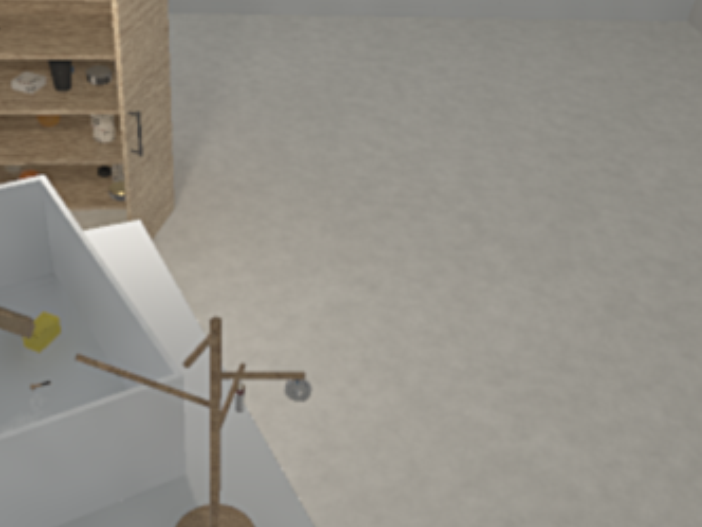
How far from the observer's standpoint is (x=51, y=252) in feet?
5.729

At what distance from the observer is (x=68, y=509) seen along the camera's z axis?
4.261 ft

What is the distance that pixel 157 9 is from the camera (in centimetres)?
265.0

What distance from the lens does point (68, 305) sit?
5.584 ft

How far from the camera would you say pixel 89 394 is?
152.2cm

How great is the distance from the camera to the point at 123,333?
1.457 meters

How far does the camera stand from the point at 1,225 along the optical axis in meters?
1.655

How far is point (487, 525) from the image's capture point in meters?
2.196

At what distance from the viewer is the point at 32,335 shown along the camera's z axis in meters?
1.569
